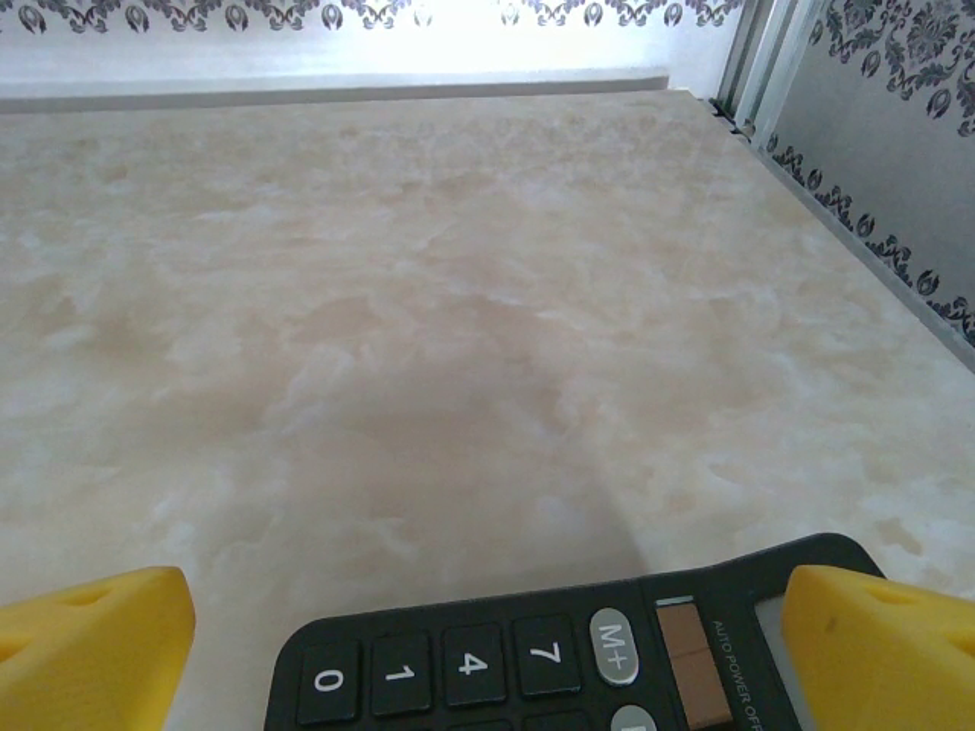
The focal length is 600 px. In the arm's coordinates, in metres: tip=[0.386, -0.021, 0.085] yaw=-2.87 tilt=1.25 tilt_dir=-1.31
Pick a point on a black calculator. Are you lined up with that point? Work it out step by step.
Black calculator: at (518, 658)
Going straight down, the gripper lands at: (485, 710)
Error right in the image ≈ 0.007 m
Error up in the image ≈ 0.010 m
Image right, in the arm's axes = (cos(yaw), sin(yaw)) = (cos(-2.87), sin(-2.87)) = (-0.963, -0.268)
Image up, in the arm's axes = (-sin(yaw), cos(yaw)) = (0.268, -0.963)
Move = error right · image right + error up · image up = 0.007 · (-0.963, -0.268) + 0.010 · (0.268, -0.963) = (-0.004, -0.012) m
Target = tip + move = (0.386, -0.021) + (-0.004, -0.012) = (0.382, -0.033) m
Length of the move = √((-0.004)² + (-0.012)²) = 0.013 m
Lined up (within 0.02 m)? 0.013 < 0.02, so yes
